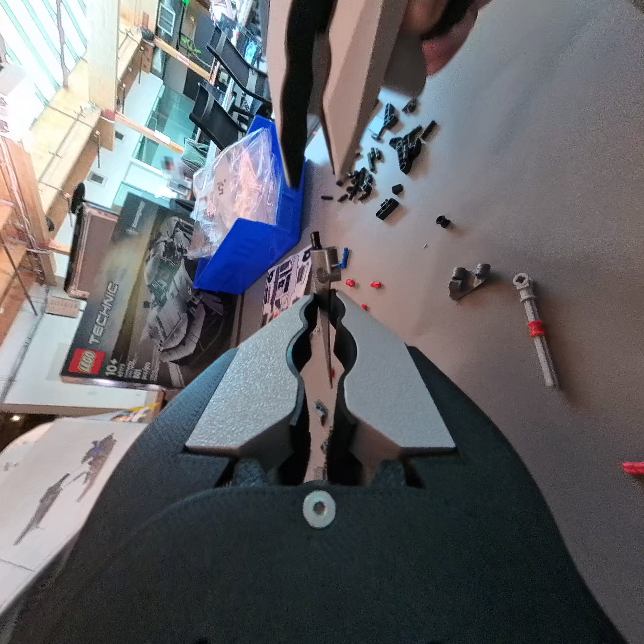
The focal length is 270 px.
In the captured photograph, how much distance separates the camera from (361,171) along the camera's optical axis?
1.084 feet

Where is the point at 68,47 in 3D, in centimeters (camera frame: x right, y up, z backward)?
(-446.0, 482.0, -474.9)

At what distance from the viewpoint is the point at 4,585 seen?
8.02 inches

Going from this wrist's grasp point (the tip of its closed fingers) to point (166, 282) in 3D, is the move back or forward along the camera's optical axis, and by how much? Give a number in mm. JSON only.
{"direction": "forward", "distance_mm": 408}

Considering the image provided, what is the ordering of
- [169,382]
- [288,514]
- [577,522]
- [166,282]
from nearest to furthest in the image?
[288,514] < [577,522] < [169,382] < [166,282]

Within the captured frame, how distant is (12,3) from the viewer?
371.6cm

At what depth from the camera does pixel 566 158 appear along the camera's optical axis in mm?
158

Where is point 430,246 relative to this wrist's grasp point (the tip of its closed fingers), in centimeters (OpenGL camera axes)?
(8.9, 4.6, -7.0)

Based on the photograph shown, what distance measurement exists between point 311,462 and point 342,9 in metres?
0.317

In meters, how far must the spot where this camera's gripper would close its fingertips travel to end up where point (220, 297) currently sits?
0.528

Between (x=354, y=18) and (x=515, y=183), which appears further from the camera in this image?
(x=515, y=183)

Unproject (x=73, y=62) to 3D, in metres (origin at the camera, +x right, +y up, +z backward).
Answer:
(-4.572, 4.770, -4.967)

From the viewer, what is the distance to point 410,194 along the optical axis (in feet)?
0.837

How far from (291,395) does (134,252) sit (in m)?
0.611

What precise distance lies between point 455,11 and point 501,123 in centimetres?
10.5

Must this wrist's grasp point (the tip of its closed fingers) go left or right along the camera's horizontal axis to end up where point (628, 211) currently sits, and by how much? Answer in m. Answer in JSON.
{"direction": "right", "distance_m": 0.148}

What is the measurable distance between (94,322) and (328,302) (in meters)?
0.536

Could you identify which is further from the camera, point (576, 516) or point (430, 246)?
point (430, 246)

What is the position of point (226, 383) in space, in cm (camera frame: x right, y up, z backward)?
(-2.8, -1.8, -8.0)

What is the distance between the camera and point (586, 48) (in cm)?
16.2

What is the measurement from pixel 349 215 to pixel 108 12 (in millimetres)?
7555

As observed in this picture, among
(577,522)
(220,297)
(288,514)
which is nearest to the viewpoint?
(288,514)

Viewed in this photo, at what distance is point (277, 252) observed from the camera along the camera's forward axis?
0.460 meters

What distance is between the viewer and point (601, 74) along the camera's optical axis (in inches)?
6.04

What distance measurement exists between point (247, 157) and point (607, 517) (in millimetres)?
554

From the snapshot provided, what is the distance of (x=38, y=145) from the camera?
471.1 centimetres

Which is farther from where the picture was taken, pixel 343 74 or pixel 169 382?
pixel 169 382
